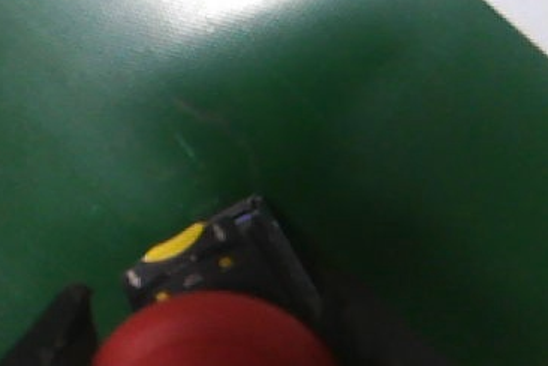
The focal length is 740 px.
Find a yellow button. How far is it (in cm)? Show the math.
Position in the image: (184, 240)
Edge pixels: (145, 262), (204, 229)
Size in the image = sqrt((204 - 145)^2 + (262 - 229)^2) = 68 px
Real size ≈ 1.2 cm
Distance = focal length * real size / size in the image = 740 * 1.2 / 68 = 13.1 cm
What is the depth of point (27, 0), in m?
0.172
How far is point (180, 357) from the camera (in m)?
0.092
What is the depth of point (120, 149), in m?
0.174
